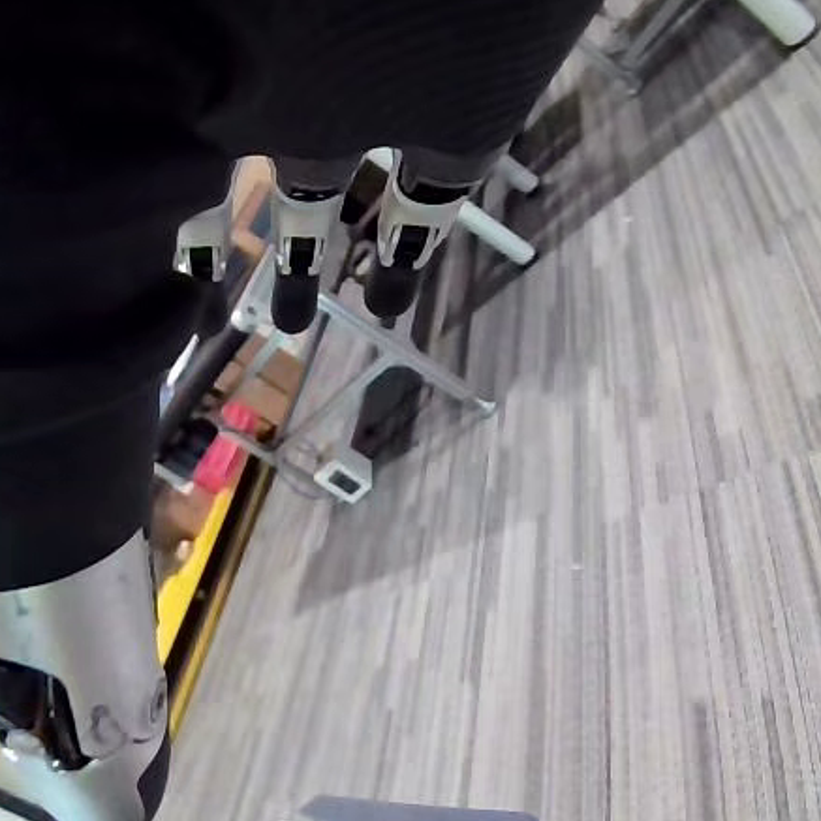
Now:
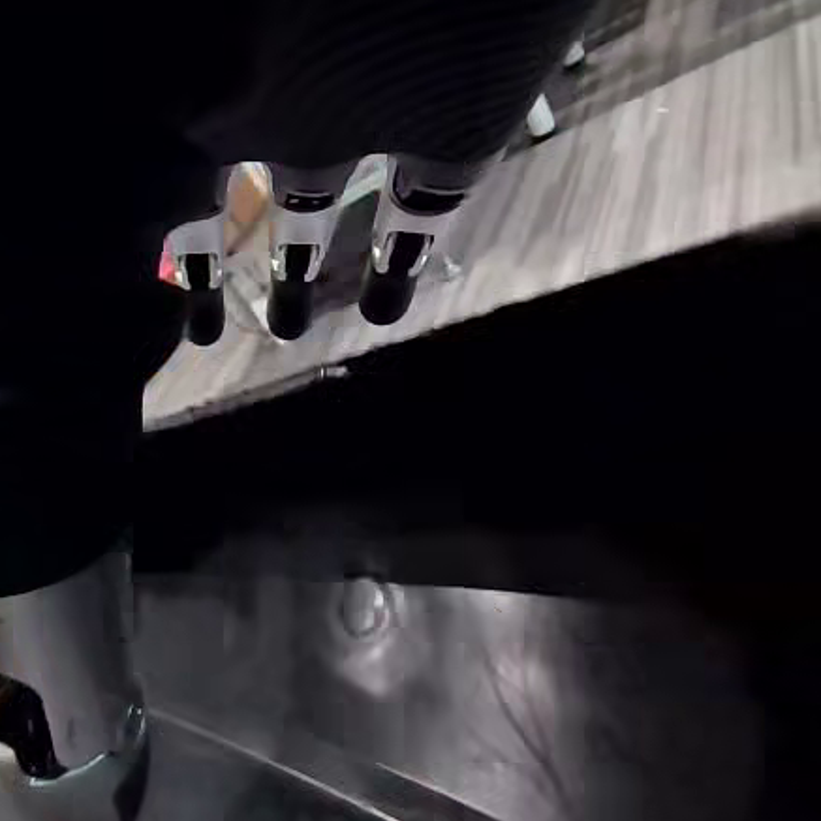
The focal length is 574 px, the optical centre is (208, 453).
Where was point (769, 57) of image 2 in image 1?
[706, 149]
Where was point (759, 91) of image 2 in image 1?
[710, 184]
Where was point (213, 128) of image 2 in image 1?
on the gripper
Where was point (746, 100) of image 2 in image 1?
[701, 195]
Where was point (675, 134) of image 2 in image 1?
[646, 241]
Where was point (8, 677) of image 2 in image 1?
on the gripper
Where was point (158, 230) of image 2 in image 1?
on the gripper
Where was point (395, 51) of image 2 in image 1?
on the gripper
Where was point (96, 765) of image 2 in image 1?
on the gripper
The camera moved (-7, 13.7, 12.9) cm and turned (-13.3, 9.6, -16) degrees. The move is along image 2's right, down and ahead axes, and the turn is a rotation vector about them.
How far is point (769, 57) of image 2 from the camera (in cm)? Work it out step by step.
Same point in image 1: (706, 149)
Lens distortion: too large to triangulate
Estimated depth ≈ 104.7 cm
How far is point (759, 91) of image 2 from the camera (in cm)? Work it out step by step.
Same point in image 1: (710, 184)
Lens distortion: too large to triangulate
Estimated depth ≈ 100.9 cm
